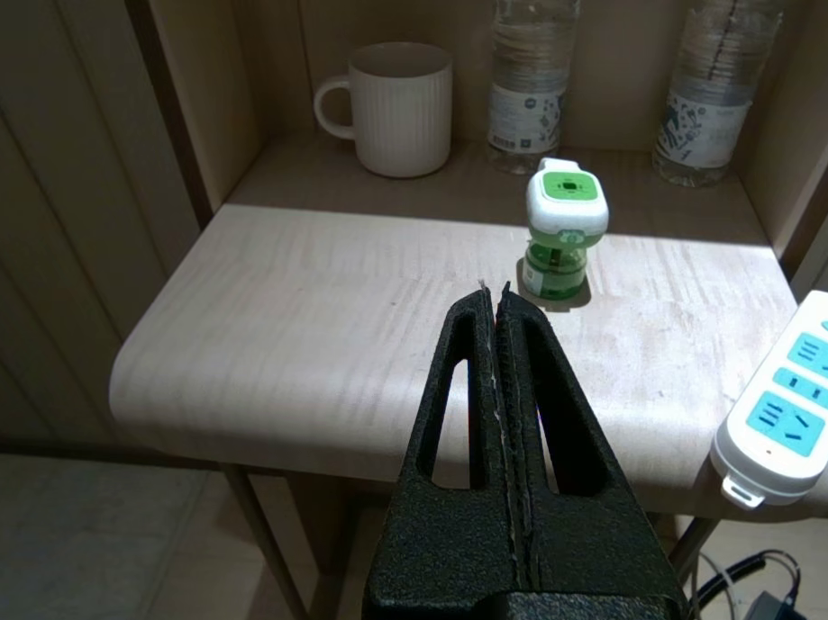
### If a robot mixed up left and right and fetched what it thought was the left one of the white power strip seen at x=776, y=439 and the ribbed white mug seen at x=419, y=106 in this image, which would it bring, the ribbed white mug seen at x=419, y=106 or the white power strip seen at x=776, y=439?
The white power strip.

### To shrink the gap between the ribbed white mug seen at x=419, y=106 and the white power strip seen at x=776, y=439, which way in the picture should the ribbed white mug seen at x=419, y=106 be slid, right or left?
Right.

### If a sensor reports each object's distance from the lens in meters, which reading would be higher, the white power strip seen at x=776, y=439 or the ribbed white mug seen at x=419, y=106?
The ribbed white mug.

